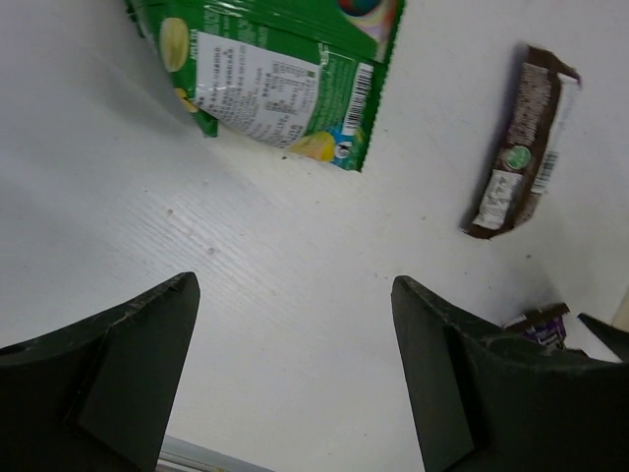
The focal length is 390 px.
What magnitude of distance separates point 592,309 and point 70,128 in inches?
20.21

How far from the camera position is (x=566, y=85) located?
265 millimetres

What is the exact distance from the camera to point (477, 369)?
0.074m

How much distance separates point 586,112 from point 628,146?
0.073 m

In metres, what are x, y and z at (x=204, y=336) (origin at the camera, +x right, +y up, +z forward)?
(-0.069, -0.065, 0.259)

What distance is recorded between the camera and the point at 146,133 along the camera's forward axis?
0.649 feet

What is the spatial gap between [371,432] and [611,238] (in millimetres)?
309

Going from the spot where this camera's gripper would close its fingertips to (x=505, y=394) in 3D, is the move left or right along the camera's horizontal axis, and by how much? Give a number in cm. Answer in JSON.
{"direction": "right", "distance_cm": 3.8}

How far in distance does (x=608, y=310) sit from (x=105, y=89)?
0.536 m

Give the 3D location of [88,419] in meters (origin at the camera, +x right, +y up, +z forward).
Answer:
(-0.044, -0.036, 0.077)

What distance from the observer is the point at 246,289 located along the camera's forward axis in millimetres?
256

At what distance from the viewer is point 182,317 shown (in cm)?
13.3

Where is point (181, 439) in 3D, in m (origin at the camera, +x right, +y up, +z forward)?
(-0.095, -0.150, 0.288)

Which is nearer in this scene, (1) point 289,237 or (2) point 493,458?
(2) point 493,458

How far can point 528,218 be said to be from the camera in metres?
0.300

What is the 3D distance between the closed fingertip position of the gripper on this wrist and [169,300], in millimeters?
48

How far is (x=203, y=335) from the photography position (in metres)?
0.258

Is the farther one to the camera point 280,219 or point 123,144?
point 280,219

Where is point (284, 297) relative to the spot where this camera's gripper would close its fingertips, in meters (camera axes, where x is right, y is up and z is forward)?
(-0.010, -0.023, 0.120)

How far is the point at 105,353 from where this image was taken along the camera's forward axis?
0.274 feet

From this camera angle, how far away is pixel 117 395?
89 millimetres

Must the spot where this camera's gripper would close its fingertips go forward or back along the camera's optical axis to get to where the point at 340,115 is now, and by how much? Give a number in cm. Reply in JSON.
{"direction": "forward", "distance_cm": 4.9}

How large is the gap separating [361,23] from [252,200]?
111 mm

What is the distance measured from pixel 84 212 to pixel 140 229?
2.9cm

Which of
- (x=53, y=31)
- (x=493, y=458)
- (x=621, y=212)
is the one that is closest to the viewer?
(x=493, y=458)

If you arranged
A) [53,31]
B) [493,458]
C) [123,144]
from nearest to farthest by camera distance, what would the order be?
1. [493,458]
2. [53,31]
3. [123,144]

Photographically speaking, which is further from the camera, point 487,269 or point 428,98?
point 487,269
